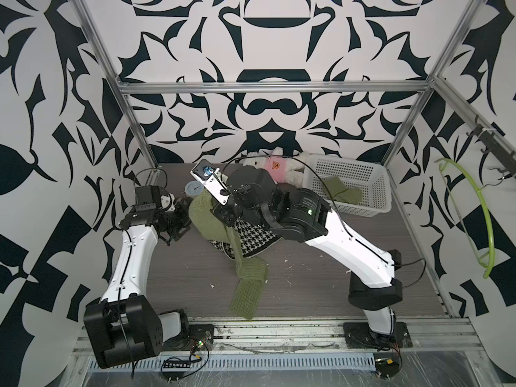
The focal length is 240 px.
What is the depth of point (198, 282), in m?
0.867
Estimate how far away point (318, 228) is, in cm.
39.2
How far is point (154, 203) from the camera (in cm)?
63.0
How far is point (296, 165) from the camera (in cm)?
110.9
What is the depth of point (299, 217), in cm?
38.4
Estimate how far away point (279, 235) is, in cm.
38.6
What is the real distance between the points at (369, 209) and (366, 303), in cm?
55.1
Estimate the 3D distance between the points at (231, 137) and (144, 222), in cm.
67.9
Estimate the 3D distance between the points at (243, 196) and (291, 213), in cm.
8.2
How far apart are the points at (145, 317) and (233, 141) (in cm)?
86.9
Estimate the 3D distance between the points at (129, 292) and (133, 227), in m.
0.164
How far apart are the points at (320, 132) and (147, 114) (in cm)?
76.0
